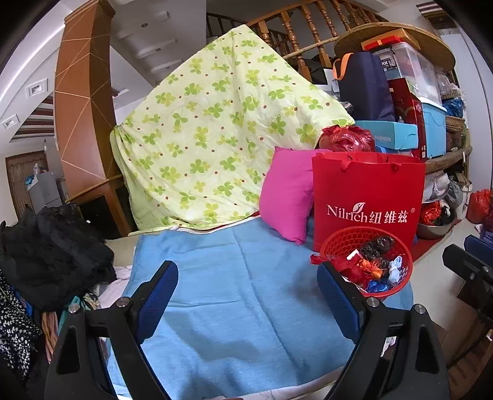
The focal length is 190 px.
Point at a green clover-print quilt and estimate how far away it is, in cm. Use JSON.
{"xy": [194, 150], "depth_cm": 112.8}
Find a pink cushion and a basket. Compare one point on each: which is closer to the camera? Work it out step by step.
Pink cushion: at (286, 196), depth ≈ 70.3 cm
Basket: at (346, 239), depth ≈ 46.1 cm
Compare the depths: 46.1 < 70.3
Closer: basket
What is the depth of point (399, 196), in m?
0.36
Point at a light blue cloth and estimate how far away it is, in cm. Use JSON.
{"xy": [247, 322], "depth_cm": 41.3}
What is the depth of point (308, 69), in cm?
115.7
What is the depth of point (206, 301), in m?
0.51
